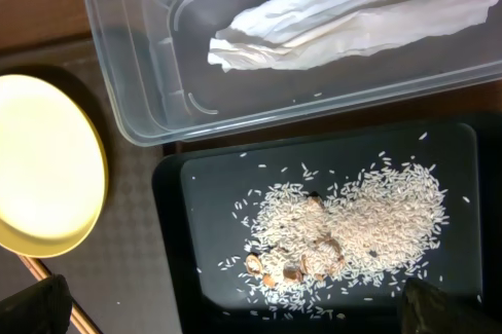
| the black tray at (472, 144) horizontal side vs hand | Right. |
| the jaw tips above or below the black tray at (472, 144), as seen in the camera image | Below. |
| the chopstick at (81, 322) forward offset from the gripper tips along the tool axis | 20.5cm. |
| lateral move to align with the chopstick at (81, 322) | Left by 17.0cm. |
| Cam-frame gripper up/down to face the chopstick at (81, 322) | Down. |
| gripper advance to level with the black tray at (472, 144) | 17.7cm. |
